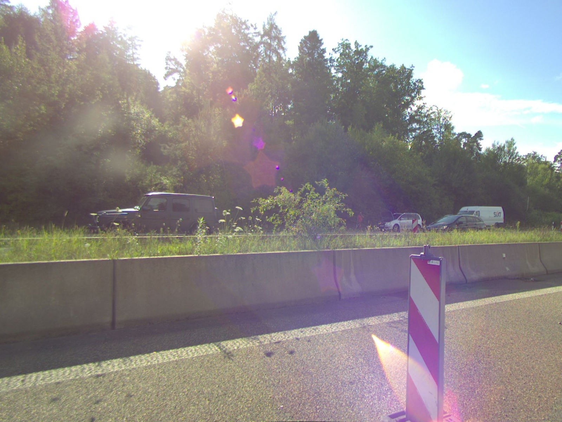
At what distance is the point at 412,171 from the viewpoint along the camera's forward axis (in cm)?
3392

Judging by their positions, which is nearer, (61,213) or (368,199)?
(61,213)

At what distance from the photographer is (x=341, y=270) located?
6258mm

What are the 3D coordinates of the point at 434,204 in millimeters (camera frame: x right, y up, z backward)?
(17021, 695, -37099)

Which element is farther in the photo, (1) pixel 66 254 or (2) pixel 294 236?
(2) pixel 294 236

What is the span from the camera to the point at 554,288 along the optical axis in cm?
694

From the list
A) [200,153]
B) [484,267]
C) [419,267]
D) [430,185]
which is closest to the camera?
[419,267]

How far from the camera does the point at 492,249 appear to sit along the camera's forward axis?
8423 mm

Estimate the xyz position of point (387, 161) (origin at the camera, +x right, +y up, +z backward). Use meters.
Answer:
(10.45, 4.68, -33.13)

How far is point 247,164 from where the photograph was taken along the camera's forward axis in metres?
28.9

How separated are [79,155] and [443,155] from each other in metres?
36.6

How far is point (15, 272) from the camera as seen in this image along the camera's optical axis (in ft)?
14.0

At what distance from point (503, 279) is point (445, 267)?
1530 millimetres

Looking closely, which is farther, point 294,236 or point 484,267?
point 484,267

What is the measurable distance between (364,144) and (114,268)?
31.8 m

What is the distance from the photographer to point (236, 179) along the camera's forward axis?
29.4 m

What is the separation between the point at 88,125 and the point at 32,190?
520 cm

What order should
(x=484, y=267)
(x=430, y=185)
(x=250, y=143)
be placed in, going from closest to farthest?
1. (x=484, y=267)
2. (x=250, y=143)
3. (x=430, y=185)

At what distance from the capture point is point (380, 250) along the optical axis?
675 cm

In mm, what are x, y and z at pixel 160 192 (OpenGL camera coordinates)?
(-8609, 1310, -25651)

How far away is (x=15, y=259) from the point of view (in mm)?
4663

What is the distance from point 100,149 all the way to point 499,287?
23.7 metres

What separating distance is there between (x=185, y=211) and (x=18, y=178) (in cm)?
1455
